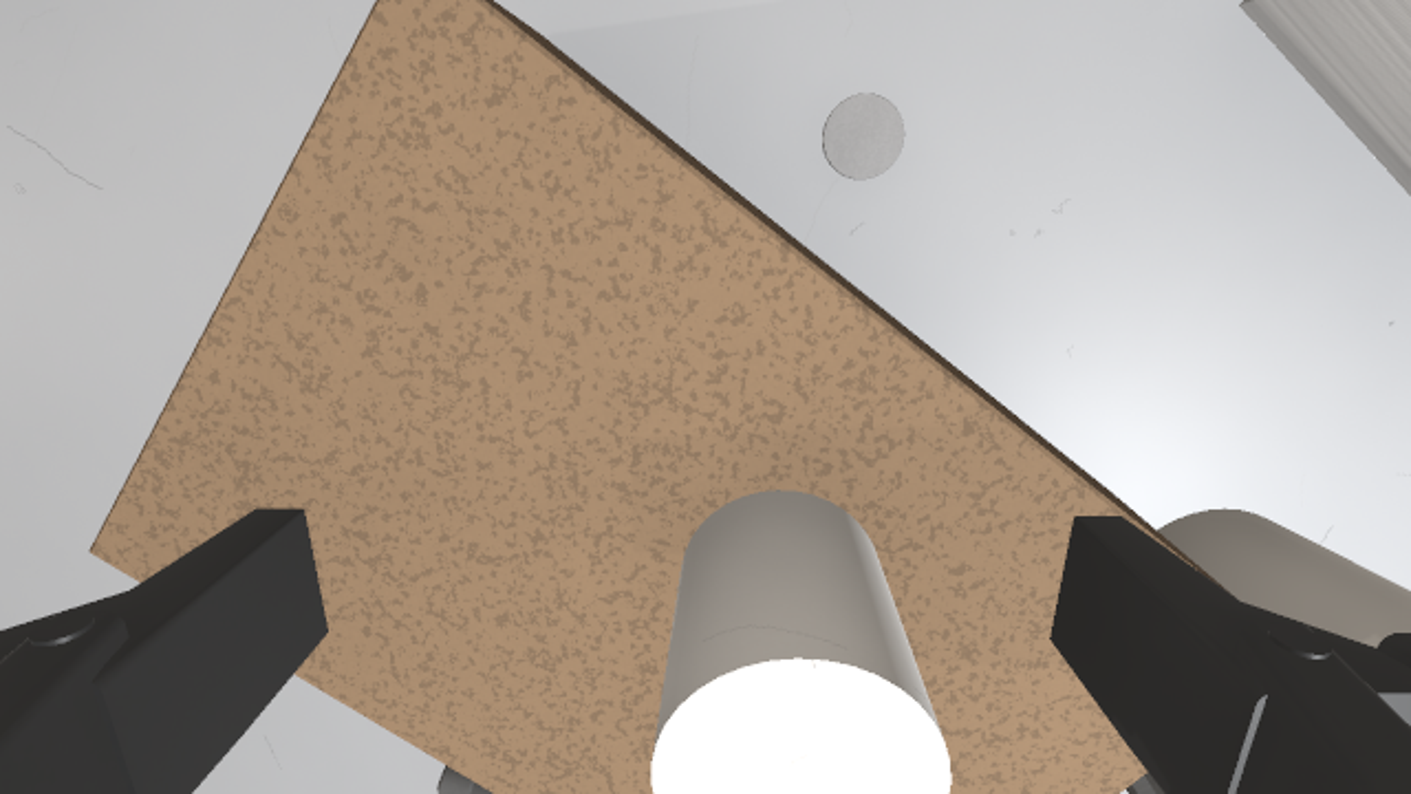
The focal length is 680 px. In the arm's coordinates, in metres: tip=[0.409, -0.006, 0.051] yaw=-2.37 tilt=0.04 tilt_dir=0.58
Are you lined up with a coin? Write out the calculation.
Coin: at (863, 135)
Going straight down, the gripper lands at: (696, 514)
Offset right in the picture ~ 0.034 m
Offset up in the picture ~ 0.063 m
Picture right, in the arm's axes = (cos(yaw), sin(yaw)) = (cos(-2.37), sin(-2.37)) = (-0.717, -0.697)
Picture up, in the arm's axes = (-sin(yaw), cos(yaw)) = (0.697, -0.717)
Move = offset right * picture right + offset up * picture up = 0.034 * (-0.717, -0.697) + 0.063 * (0.697, -0.717) = (0.020, -0.069) m
Goal = tip + move = (0.409, -0.006) + (0.020, -0.069) = (0.429, -0.075) m
Distance to move = sqrt(0.020**2 + (-0.069)**2) = 0.072 m
Lined up (within 0.02 m)? 0.072 >= 0.02, so no
